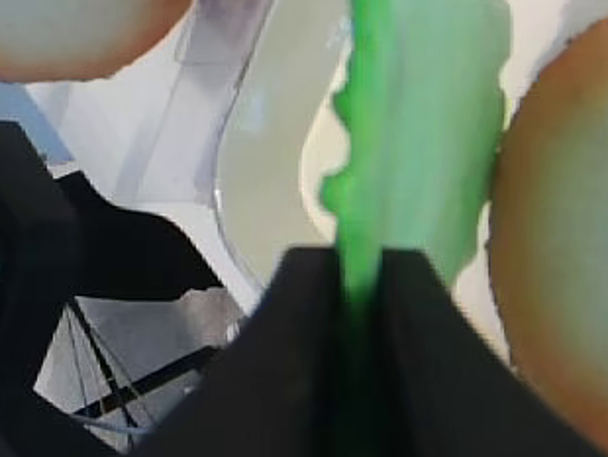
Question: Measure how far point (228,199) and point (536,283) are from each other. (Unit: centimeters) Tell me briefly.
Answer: Measured point to point, point (228,199) and point (536,283) are 10.3cm apart.

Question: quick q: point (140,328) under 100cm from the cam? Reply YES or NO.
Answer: NO.

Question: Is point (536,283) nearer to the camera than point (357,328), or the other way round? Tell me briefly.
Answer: The nearer to the camera, of point (357,328) and point (536,283), is point (357,328).

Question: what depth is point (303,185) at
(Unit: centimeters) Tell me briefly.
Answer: Seen from the camera, point (303,185) lies at a depth of 28.3cm.

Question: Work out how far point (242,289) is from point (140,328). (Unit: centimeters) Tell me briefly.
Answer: Between point (242,289) and point (140,328), the distance is 179.2cm.

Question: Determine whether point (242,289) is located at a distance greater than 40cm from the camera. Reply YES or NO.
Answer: NO.

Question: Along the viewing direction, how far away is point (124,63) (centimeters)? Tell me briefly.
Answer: From the lens, point (124,63) is about 30.2cm away.

